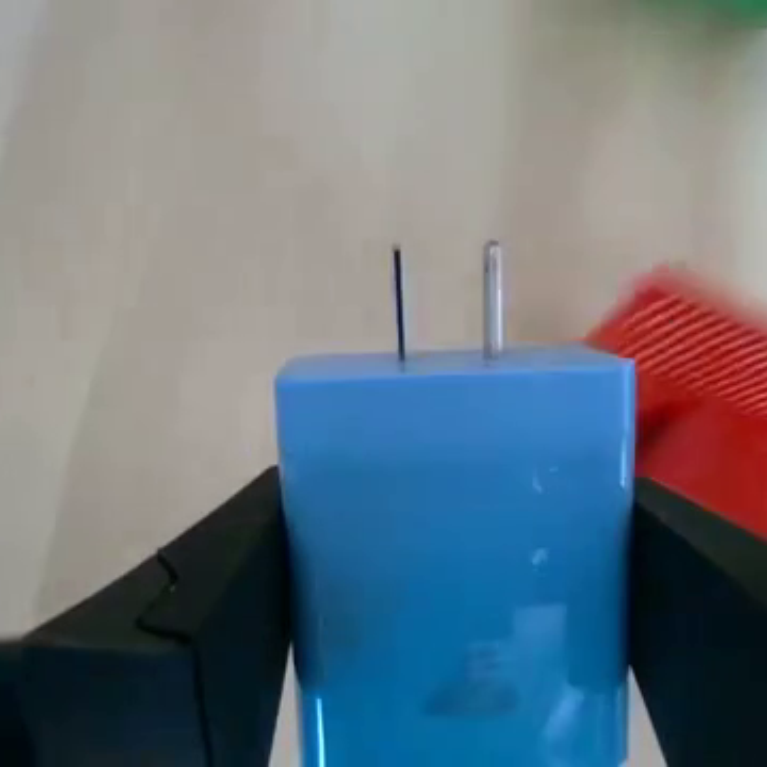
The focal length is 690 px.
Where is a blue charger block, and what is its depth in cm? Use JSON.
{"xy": [454, 450], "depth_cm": 8.5}
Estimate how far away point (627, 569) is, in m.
0.09
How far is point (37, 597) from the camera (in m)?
0.22
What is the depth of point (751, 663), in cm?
6.6
